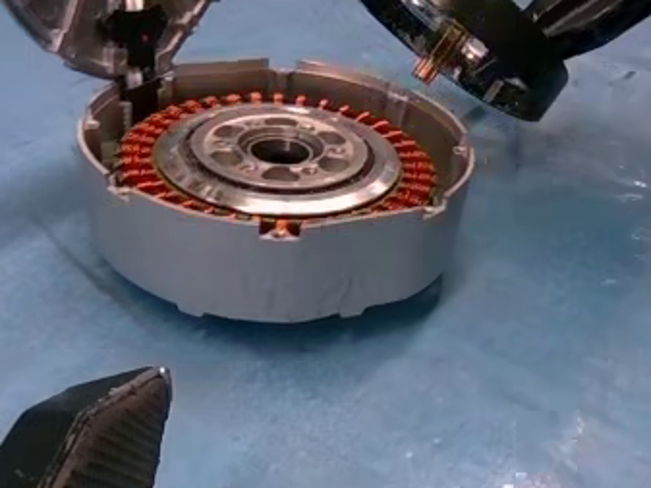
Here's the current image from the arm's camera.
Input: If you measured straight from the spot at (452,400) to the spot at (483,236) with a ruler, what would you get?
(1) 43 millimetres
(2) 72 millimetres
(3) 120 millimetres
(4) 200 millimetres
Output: (2) 72 millimetres
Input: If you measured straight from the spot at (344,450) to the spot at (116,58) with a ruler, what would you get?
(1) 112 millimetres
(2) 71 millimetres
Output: (1) 112 millimetres
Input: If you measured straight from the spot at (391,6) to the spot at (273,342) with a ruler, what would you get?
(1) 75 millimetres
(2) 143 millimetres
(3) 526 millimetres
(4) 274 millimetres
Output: (2) 143 millimetres
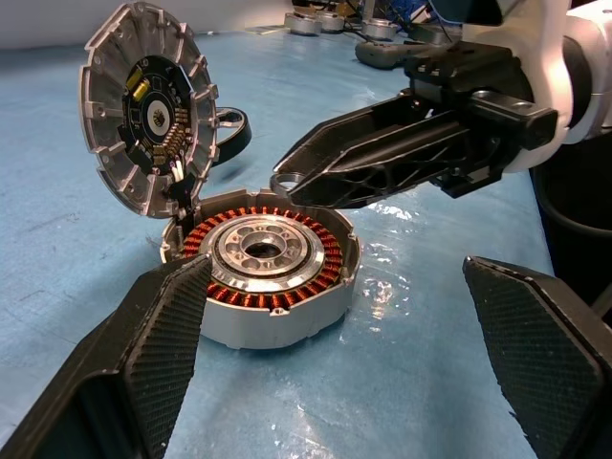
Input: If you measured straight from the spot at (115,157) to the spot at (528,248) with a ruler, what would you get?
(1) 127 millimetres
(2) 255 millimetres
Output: (2) 255 millimetres
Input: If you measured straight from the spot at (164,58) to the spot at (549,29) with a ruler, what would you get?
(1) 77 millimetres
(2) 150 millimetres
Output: (2) 150 millimetres
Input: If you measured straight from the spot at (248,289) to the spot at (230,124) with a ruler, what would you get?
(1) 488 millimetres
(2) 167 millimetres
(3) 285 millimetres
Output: (2) 167 millimetres
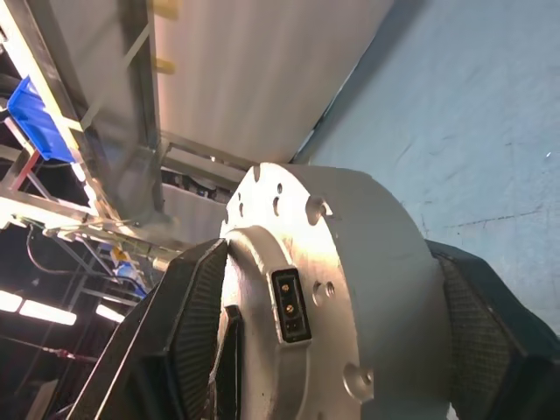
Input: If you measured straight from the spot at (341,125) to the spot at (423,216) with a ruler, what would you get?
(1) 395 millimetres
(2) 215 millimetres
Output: (1) 395 millimetres
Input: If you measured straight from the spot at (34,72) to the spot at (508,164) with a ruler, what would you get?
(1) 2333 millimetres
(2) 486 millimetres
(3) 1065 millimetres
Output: (2) 486 millimetres
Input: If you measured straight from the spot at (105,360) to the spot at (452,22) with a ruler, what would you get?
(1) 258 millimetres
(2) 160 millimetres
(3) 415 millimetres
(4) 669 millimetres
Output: (3) 415 millimetres
